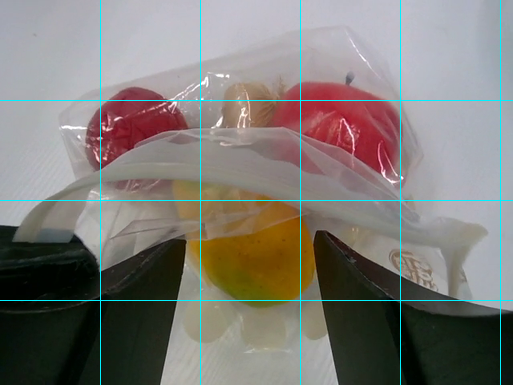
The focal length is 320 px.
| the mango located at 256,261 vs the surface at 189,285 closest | The mango located at 256,261 |
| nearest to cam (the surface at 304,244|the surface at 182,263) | The surface at 182,263 |
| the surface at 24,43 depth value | 10.9 inches |
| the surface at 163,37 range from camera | 10.5 inches |
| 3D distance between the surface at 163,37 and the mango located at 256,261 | 8.4 inches |
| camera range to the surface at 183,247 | 5.8 inches |
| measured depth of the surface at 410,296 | 3.0 inches |
